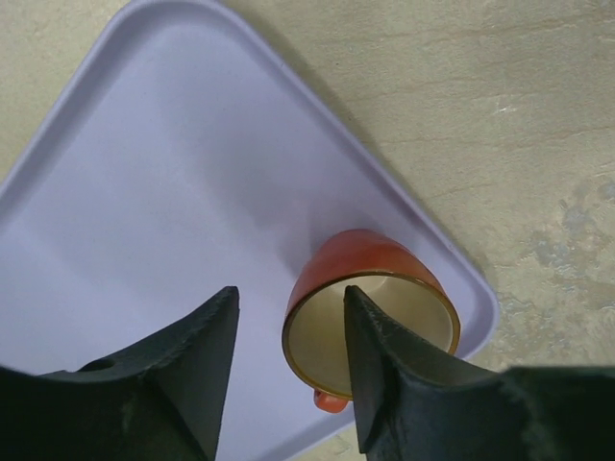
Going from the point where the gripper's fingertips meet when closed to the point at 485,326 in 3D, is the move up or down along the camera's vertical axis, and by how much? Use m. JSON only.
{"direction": "down", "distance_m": 0.024}

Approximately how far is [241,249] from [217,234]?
0.013 meters

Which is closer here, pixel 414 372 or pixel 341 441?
pixel 414 372

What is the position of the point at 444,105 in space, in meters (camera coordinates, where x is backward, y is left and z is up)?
(-0.152, -0.054, 0.053)

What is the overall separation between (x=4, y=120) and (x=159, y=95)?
0.070 meters

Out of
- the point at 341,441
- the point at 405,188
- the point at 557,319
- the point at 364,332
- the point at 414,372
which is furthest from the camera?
the point at 341,441

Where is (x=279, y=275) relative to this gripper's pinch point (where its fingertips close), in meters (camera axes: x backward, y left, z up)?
(-0.042, 0.009, 0.004)

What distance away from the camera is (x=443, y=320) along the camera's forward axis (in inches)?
5.42

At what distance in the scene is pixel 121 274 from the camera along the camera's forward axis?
191 mm

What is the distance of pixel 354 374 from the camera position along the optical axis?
120 mm

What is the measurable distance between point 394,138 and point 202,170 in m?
0.084

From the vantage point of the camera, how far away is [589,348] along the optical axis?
0.216 m

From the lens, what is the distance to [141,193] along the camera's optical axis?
170 mm

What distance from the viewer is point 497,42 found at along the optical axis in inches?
5.56

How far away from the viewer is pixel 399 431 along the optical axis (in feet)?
0.217

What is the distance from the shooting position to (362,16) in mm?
138

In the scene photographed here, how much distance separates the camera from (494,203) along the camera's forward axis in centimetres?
17.3

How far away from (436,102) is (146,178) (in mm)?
129

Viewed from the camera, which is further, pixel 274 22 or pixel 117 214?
pixel 117 214

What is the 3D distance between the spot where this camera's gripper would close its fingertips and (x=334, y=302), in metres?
0.036

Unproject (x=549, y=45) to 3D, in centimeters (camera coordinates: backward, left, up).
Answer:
(-14.2, -9.1, 7.2)

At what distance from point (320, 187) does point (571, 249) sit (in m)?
0.130

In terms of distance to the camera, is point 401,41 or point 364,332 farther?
point 401,41

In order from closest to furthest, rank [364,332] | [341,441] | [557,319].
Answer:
1. [364,332]
2. [557,319]
3. [341,441]

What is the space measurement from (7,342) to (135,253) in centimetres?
10.8

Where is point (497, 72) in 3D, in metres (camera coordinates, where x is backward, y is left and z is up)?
(-0.146, -0.073, 0.064)

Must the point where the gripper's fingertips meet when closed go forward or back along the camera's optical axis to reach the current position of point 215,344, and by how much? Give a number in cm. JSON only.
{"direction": "back", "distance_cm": 4.0}
